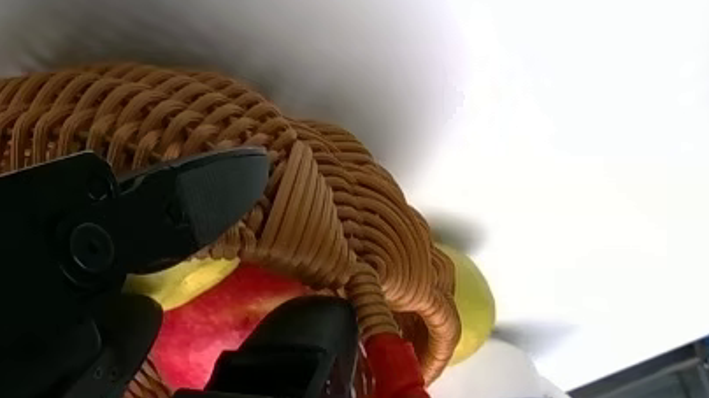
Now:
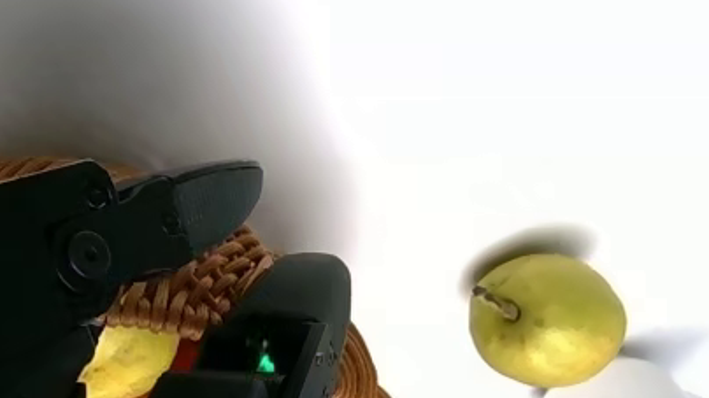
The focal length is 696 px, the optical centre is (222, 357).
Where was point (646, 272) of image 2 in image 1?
[527, 269]
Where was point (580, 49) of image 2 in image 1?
[494, 62]
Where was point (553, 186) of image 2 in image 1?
[453, 182]
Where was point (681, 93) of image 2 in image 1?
[581, 118]
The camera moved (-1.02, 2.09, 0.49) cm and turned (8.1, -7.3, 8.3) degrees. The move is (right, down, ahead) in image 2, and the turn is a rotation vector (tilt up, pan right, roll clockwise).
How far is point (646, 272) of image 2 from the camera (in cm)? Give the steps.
Same point in image 1: (527, 269)
Lens distortion: small
Without the rotation = (527, 269) rotated by (-8.1, 7.3, -8.3) degrees = (625, 313)
Shift in y = 313 - 272 = 41 px
Pixels from centre = 313 - 357 = -44 px
Depth = (focal length · move down - pixels from centre · move ahead) / shift = (696 · 2.09 - (-44) · 0.49) / 41 = (1454.64 - (-21.56)) / 41 = 1476.2 / 41 = 36.0 cm
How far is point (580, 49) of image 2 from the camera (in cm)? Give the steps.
Same point in image 1: (494, 62)
Lens distortion: small
Without the rotation = (494, 62) rotated by (-8.1, 7.3, -8.3) degrees = (544, 118)
Shift in y = 118 - 49 = 69 px
Pixels from centre = 118 - 357 = -239 px
Depth = (focal length · move down - pixels from centre · move ahead) / shift = (696 · 2.09 - (-239) · 0.49) / 69 = (1454.64 - (-117.11)) / 69 = 1571.75 / 69 = 22.8 cm
